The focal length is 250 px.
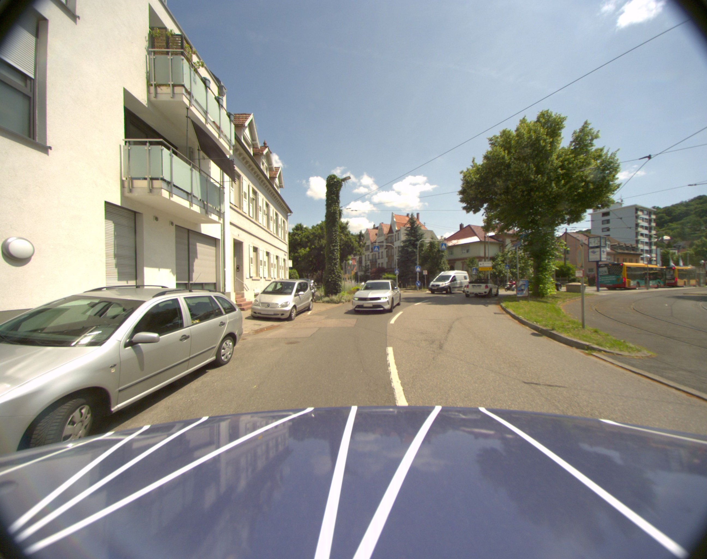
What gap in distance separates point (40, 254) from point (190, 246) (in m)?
4.72

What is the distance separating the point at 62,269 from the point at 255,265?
35.9 ft

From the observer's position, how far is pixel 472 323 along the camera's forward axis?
8475 mm

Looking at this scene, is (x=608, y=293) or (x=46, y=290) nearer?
(x=46, y=290)

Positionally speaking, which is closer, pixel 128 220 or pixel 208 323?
pixel 208 323

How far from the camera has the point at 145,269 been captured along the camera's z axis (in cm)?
697

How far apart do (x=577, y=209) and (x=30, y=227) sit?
25.7 metres

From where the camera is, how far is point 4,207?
13.4 feet

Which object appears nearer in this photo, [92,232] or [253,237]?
[92,232]

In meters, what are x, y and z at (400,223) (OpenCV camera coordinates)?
(12.06, -15.44, 65.07)

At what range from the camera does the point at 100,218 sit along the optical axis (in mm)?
5760

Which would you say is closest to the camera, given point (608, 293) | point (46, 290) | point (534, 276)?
point (46, 290)

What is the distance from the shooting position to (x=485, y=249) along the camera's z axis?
38658mm

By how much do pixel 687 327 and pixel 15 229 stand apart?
16902 millimetres

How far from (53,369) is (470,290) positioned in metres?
18.9

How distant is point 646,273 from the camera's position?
27493mm

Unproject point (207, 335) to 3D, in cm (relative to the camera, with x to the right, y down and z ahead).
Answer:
(-246, 88, 415)

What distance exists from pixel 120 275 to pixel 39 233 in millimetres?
2005

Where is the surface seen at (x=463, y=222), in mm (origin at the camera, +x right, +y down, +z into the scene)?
(20146, -11128, 46289)

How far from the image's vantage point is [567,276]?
42.2 meters

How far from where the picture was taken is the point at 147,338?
12.0 ft

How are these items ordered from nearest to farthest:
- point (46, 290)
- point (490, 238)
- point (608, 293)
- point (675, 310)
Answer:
point (46, 290) < point (675, 310) < point (608, 293) < point (490, 238)

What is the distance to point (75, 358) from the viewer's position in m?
2.54
